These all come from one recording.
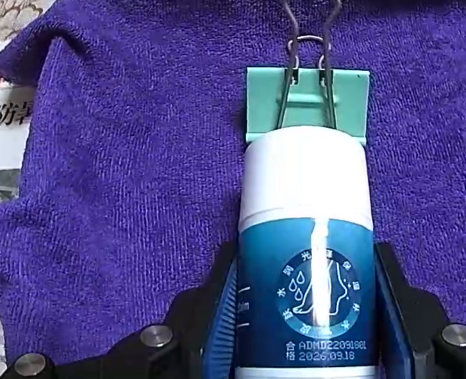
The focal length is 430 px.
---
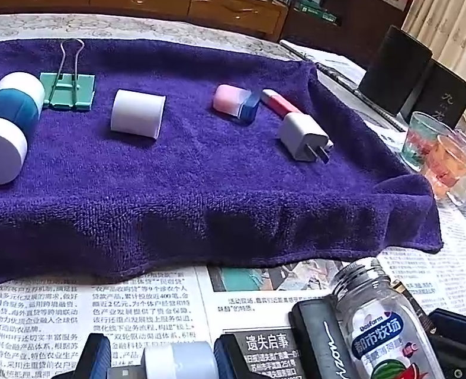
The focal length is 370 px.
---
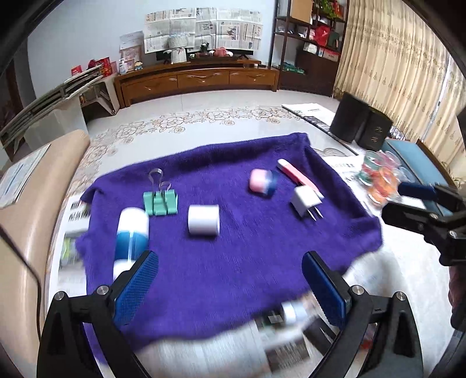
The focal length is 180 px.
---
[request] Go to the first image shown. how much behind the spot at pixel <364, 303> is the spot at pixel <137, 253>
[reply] 1.7 inches
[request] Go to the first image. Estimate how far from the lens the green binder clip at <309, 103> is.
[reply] 5.3 inches
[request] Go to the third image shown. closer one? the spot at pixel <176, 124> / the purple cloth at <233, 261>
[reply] the purple cloth at <233, 261>
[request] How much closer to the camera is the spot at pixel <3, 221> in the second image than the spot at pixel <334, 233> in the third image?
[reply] 3.2 inches
